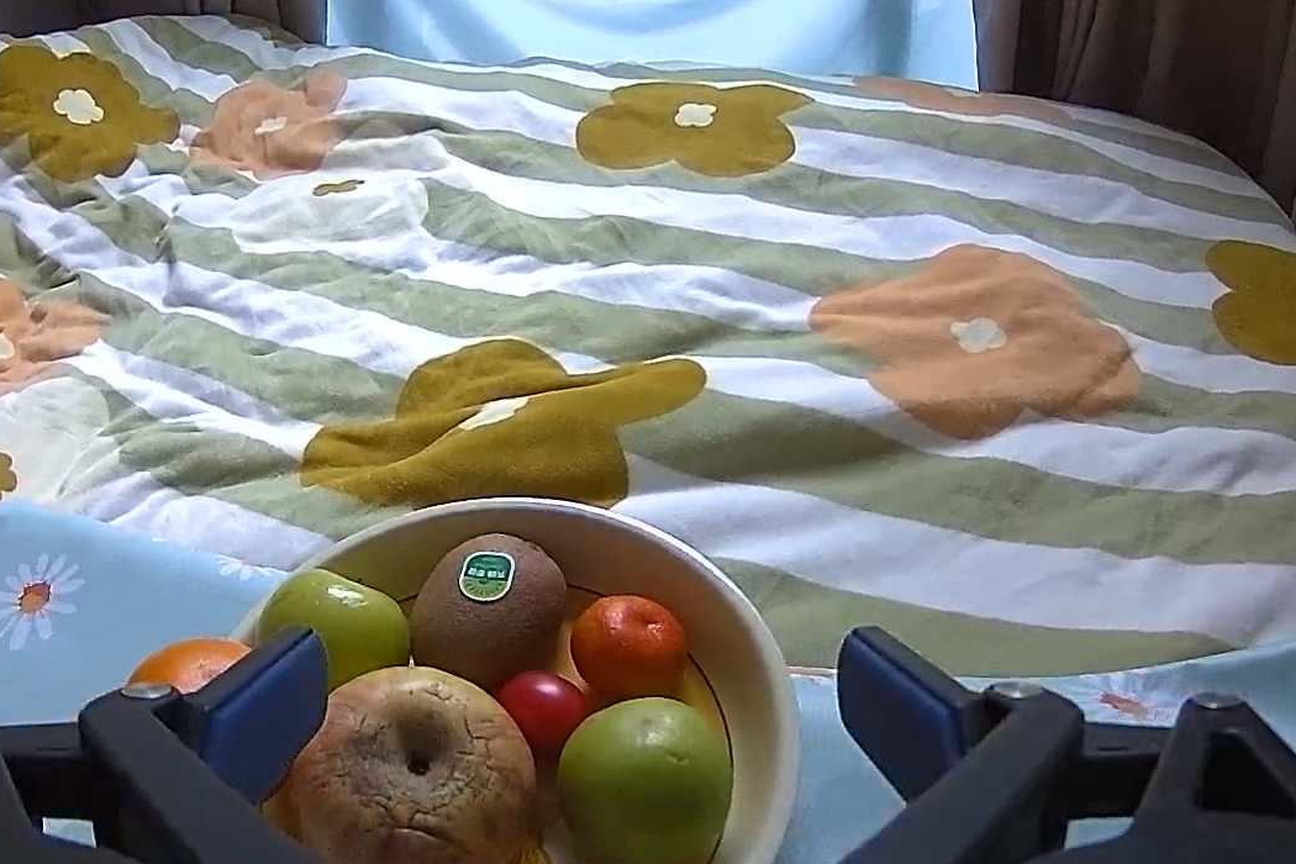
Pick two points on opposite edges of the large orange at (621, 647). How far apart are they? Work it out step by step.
Physical size ~ 3.9 cm
Edges: (570, 651), (686, 642)
Size in the image = sqrt((686 - 570)**2 + (651 - 642)**2) = 116 px
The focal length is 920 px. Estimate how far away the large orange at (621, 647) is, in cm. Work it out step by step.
Distance from the camera = focal length * physical size / size in the image = 920 * 3.9 / 116 = 30.9 cm
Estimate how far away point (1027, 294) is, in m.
0.758
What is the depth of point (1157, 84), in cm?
109.9
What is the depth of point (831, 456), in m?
0.645
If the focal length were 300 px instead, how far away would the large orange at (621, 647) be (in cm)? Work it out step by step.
Distance from the camera = focal length * physical size / size in the image = 300 * 3.9 / 116 = 10.1 cm
